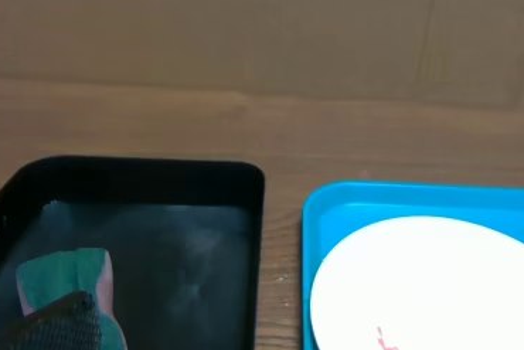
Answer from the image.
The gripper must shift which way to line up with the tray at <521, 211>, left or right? Right
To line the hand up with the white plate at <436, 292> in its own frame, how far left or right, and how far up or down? 7.9 cm right, 15.5 cm down
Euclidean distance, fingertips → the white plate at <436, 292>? Approximately 24.6 cm
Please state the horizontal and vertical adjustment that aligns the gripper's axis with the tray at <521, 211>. 18.0 cm right, 15.9 cm down
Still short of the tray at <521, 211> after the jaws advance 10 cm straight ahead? Yep
